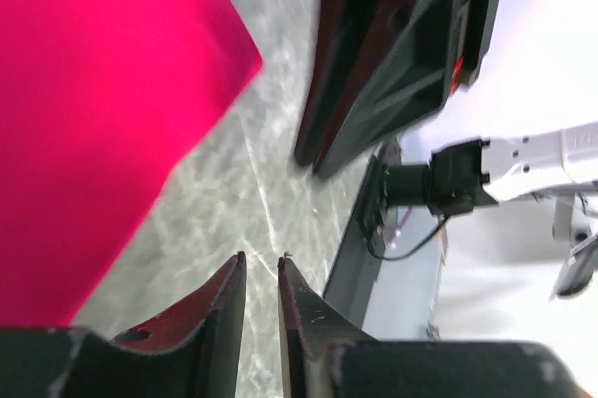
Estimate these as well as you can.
find the forward offset of the red cloth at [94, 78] from the fingertips along the approach axis
3 inches

Relative to my gripper, is the red cloth on the left or the right?
left

